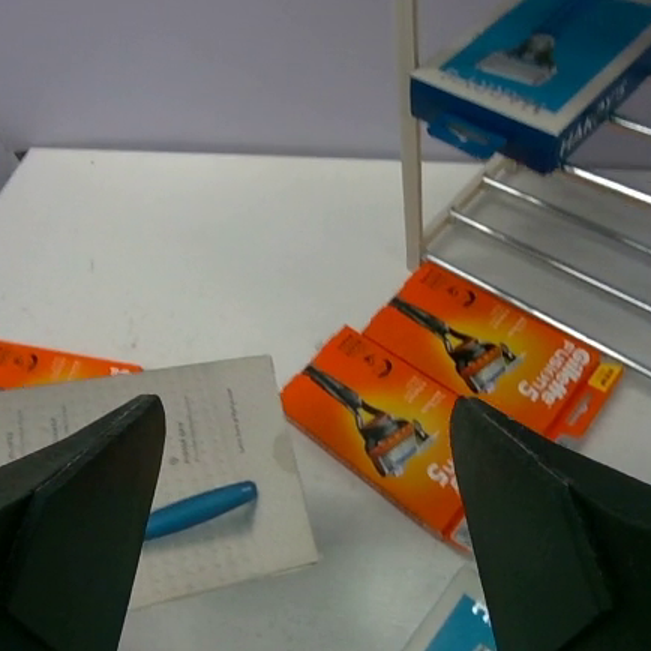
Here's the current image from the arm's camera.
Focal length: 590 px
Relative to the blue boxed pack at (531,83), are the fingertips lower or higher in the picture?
The fingertips are lower in the picture.
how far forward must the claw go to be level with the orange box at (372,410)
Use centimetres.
Something like 17.9 centimetres.
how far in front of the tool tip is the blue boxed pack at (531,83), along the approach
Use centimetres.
Approximately 27.6 centimetres.
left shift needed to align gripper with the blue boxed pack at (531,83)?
nope
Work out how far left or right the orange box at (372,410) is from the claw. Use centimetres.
5.6 centimetres right.
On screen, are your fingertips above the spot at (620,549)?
Yep.
